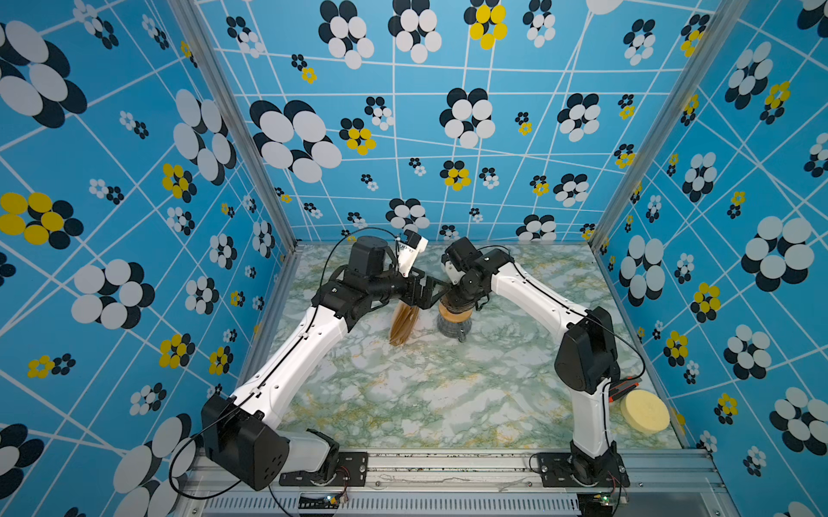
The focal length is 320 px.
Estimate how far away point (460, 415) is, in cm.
83.5
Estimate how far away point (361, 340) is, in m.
0.976
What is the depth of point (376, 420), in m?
0.826
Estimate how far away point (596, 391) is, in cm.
55.2
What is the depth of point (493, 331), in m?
0.989
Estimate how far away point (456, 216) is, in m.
1.185
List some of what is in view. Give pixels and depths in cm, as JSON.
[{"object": "clear glass carafe", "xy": [460, 330], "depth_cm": 90.1}]
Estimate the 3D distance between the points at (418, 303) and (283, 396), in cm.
30.4
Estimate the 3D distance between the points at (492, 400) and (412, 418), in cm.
22.3
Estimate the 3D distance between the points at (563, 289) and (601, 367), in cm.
59.6
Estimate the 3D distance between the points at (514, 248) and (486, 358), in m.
0.474
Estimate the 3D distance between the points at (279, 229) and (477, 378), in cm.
87.7
